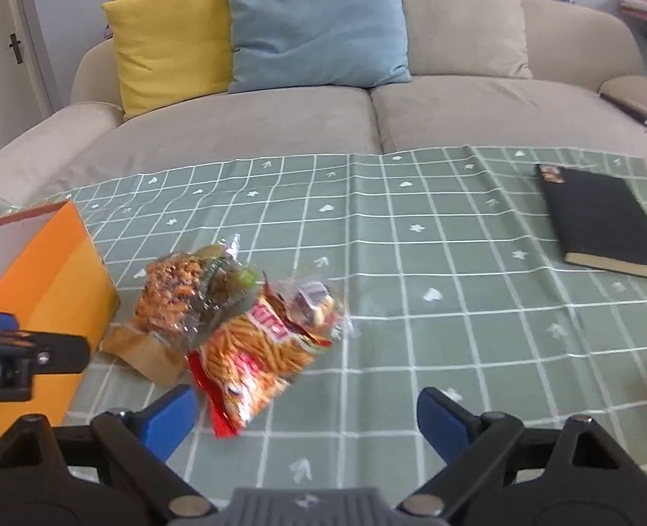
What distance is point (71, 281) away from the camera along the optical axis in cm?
27.4

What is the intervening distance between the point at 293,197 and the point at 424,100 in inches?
15.89

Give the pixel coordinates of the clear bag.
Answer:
(181, 290)

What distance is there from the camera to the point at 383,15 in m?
0.80

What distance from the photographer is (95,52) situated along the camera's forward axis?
1.04 metres

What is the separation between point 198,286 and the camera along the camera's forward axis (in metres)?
0.29

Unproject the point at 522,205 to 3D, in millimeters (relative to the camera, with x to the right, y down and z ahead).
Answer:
(223, -68, 405)

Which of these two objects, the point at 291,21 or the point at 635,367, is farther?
the point at 291,21

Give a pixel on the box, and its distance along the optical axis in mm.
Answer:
(49, 280), 246 mm

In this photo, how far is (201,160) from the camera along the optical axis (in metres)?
0.60

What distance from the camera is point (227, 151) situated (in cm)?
61.1

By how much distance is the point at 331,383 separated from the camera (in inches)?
10.03

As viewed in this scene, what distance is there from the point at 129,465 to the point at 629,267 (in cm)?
40.9

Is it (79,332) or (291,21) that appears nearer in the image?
(79,332)

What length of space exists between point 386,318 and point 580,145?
0.50m

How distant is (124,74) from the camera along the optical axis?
94.5cm

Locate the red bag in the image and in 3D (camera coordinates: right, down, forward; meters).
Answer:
(260, 353), at (-0.037, 0.054, 0.230)

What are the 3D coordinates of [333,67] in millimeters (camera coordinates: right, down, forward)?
(25, -447, 832)

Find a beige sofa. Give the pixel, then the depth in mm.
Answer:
[366, 114], 716 mm

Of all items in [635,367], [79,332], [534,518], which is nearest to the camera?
[534,518]

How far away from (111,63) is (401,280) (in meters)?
1.21
